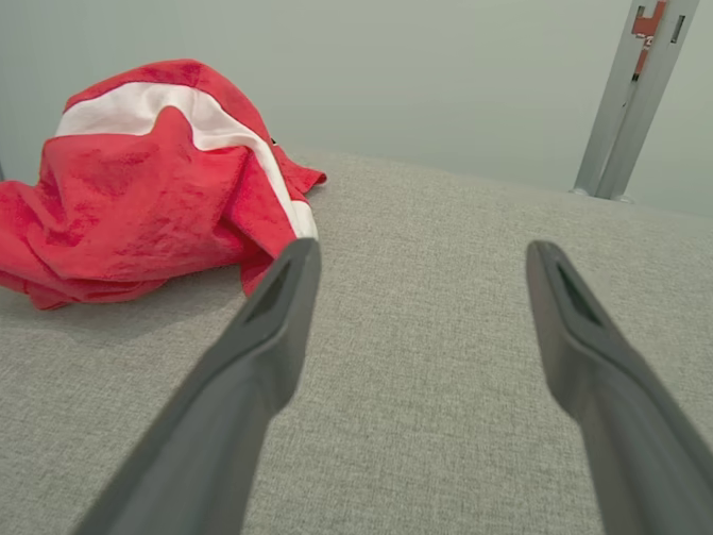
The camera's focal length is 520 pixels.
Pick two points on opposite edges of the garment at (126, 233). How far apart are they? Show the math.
Real span ≈ 16.0 cm
Edge pixels: (52, 308), (254, 106)
Span in the image = sqrt((254 - 52)^2 + (308 - 106)^2) = 286 px
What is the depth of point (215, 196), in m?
0.261
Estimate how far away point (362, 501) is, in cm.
20.0
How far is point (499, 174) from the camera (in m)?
0.790
